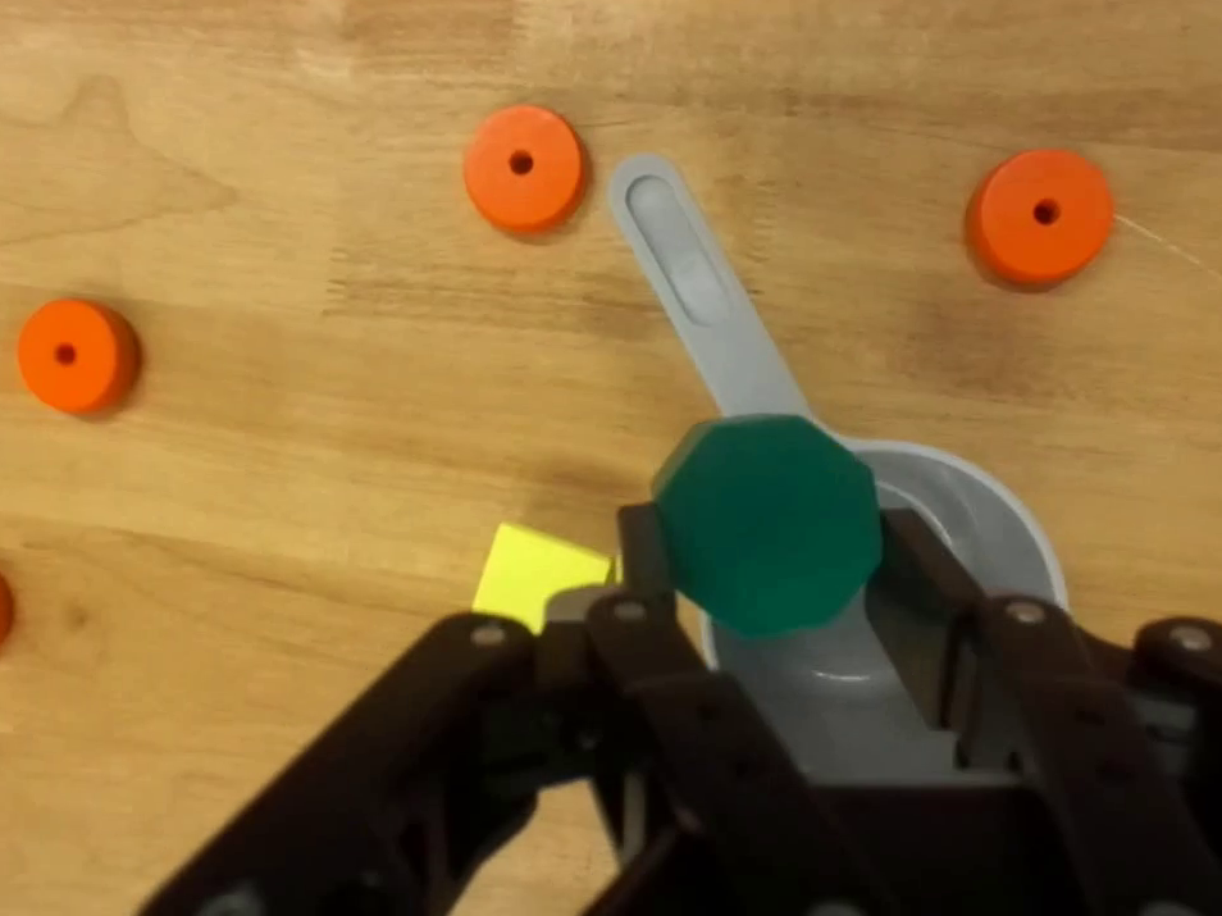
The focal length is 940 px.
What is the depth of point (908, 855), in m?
0.086
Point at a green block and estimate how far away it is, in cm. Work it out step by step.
Pixel: (761, 491)
Endpoints: (750, 417), (789, 631)
Size in pixels = √((789 − 750)² + (631 − 417)²) = 218 px
True size ≈ 3.7 cm
Distance = focal length × true size / size in pixels = 940 × 3.7 / 218 = 16.0 cm
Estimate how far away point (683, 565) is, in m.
0.161
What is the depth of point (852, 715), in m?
0.266
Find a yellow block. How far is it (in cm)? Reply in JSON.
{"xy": [538, 565], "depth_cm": 26.5}
